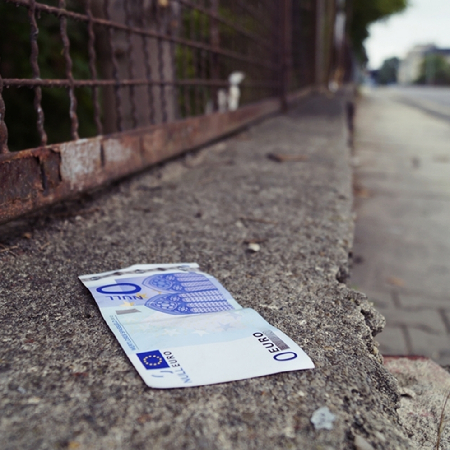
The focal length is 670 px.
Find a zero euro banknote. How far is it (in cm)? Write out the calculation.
Pixel: (189, 327)
Endpoints: (79, 279), (313, 368)
Size in the image = √((313 − 79)² + (368 − 279)²) = 250 px
Real size ≈ 12.5 cm
Distance = focal length × real size / size in the image = 670 × 12.5 / 250 = 33.5 cm
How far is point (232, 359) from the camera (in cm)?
31.3
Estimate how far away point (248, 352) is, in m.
0.317
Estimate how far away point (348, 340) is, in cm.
32.9
